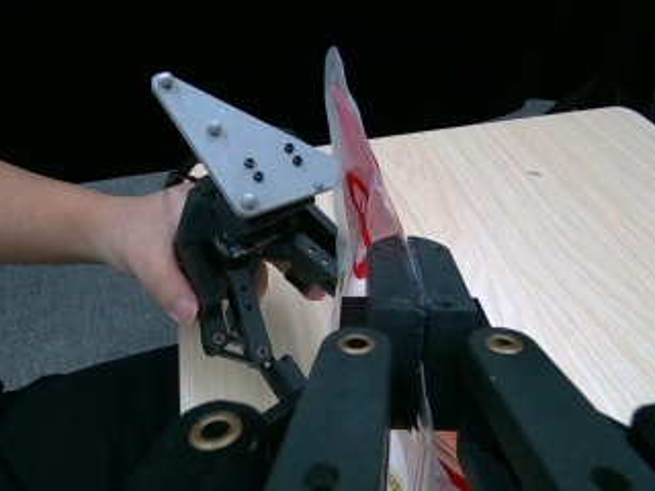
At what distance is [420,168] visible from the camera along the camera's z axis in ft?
1.61

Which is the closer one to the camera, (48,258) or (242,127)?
(242,127)

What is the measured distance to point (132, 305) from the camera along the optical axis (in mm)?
1149

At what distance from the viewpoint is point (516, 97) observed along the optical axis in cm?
140.6

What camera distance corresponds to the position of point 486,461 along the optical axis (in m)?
0.07

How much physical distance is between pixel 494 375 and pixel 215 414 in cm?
3.9

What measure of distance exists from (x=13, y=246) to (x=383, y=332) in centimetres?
32.0

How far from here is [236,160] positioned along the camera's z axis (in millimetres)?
189

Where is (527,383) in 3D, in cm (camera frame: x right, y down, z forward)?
(2.8, 1.9, 6.0)

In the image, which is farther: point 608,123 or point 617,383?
point 608,123

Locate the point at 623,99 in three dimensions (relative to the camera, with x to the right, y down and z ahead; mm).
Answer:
(928, -461, 1313)

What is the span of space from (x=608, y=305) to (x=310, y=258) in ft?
0.87

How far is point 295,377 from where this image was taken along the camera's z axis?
0.23 meters

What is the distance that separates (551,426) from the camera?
0.05m

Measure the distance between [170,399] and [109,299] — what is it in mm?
876

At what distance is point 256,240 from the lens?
236 mm

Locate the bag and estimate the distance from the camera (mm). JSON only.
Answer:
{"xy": [357, 172], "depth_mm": 129}

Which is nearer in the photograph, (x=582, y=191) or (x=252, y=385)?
(x=252, y=385)
